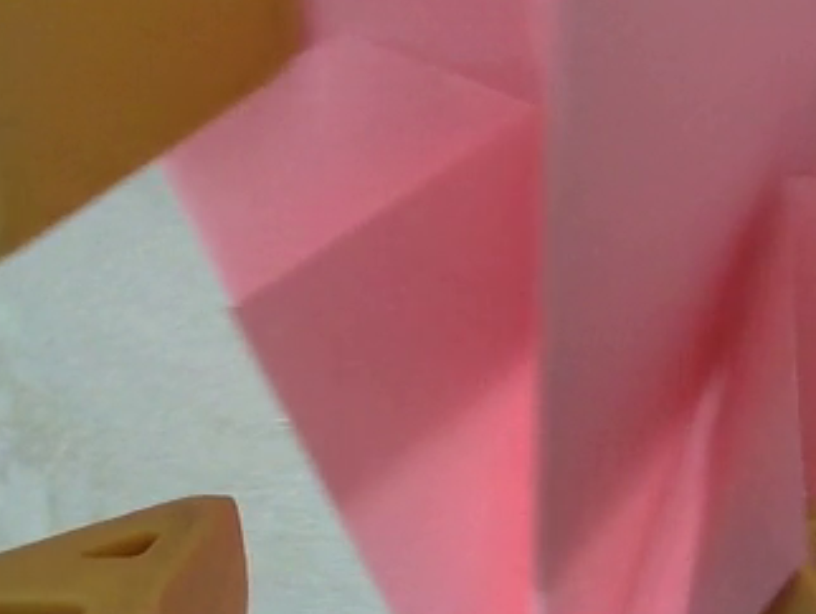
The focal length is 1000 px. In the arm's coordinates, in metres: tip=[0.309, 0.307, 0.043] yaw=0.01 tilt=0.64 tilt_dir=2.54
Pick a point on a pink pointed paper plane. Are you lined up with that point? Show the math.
Pink pointed paper plane: at (781, 120)
Going straight down, the gripper lands at: (615, 441)
Offset right in the picture ≈ 0.018 m
Offset up in the picture ≈ 0.038 m
Picture right, in the arm's axes = (cos(yaw), sin(yaw)) = (cos(0.01), sin(0.01)) = (1.000, 0.010)
Picture up, in the arm's axes = (-sin(yaw), cos(yaw)) = (-0.010, 1.000)
Move = offset right × picture right + offset up × picture up = 0.018 × (1.000, 0.010) + 0.038 × (-0.010, 1.000) = (0.018, 0.038) m
New position = tip + move = (0.309, 0.307) + (0.018, 0.038) = (0.327, 0.345) m
Length of the move = √(0.018² + 0.038²) = 0.042 m
Lined up (within 0.02 m)? 0.042 ≥ 0.02, so no
